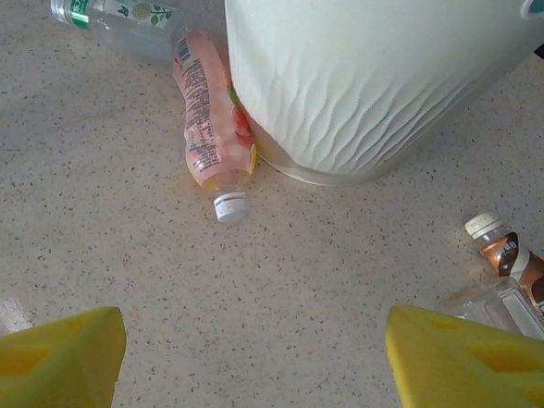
- If I tell a helper to swap the brown bottle at (510, 257) with the pink bottle at (220, 144), in which direction would they carry the pink bottle at (220, 144) across the image, right or left?
- right
- If you reflected this image in a mirror held along its side edge, would the reflection show the brown bottle at (510, 257) to the right or left of the pink bottle at (220, 144)?
- left
